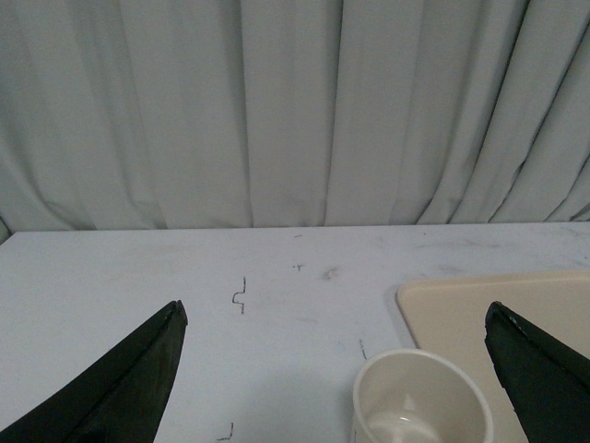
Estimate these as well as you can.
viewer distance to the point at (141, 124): 20 in
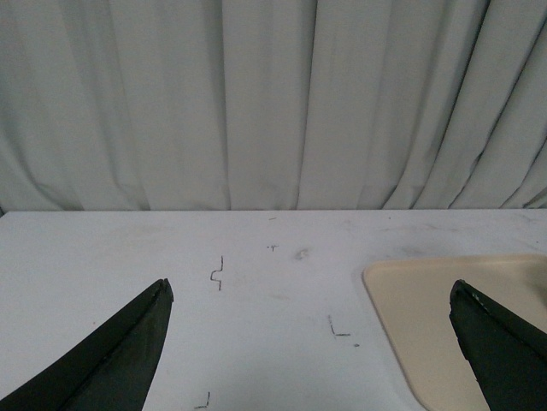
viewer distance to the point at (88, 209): 24 in
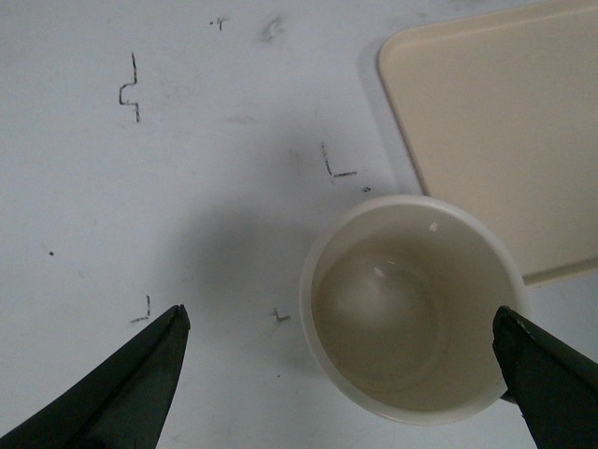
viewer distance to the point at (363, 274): 10 in
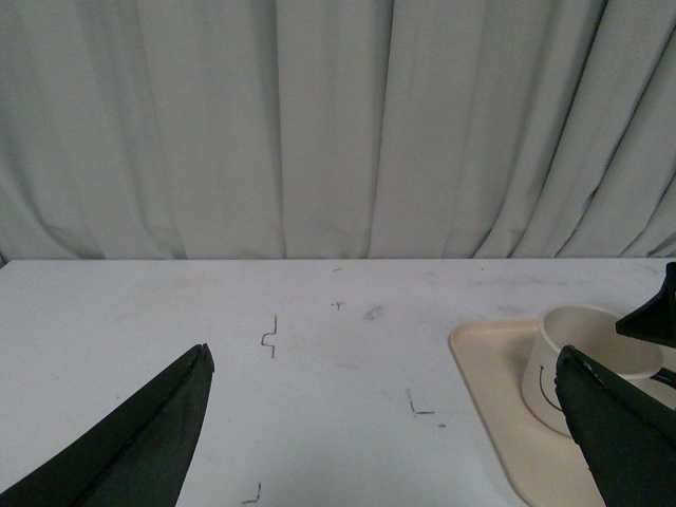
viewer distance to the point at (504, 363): 18 in
